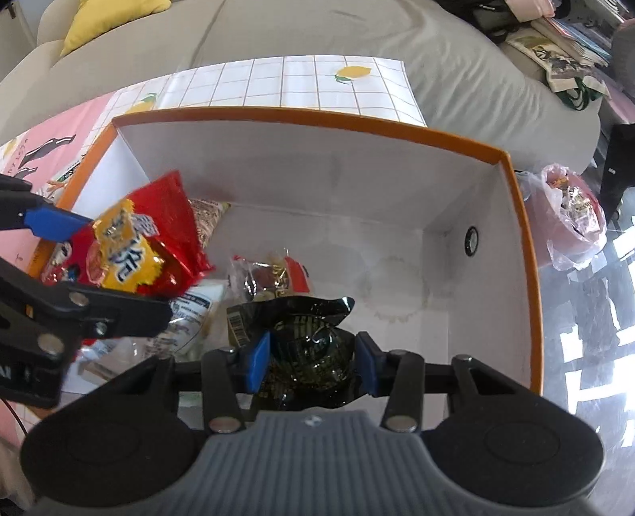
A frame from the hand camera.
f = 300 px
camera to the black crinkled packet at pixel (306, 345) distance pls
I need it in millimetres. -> 131 mm
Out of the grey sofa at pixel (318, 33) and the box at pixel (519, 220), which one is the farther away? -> the grey sofa
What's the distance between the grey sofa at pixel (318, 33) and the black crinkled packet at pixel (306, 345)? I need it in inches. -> 22.2 in
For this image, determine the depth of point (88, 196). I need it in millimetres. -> 173 mm
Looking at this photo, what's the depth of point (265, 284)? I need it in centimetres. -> 17.0 cm
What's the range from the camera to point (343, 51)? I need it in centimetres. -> 43.3 cm
